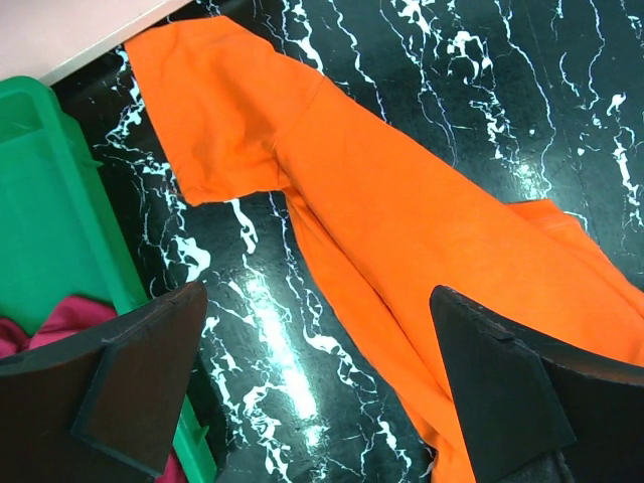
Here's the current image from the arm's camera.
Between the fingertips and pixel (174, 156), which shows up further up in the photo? pixel (174, 156)
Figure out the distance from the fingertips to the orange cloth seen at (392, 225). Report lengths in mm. approximately 191 millimeters
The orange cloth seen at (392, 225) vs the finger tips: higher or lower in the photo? higher
